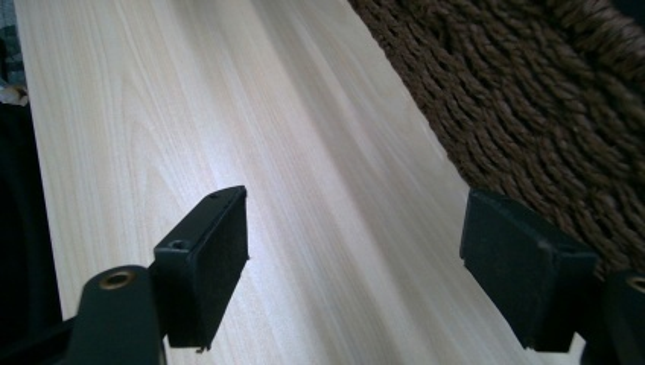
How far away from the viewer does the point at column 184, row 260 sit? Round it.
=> Depth: 0.07 meters.
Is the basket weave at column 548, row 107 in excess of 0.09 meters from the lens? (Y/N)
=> Y
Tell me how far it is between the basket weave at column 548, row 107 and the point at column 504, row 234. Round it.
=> The distance is about 0.07 meters.
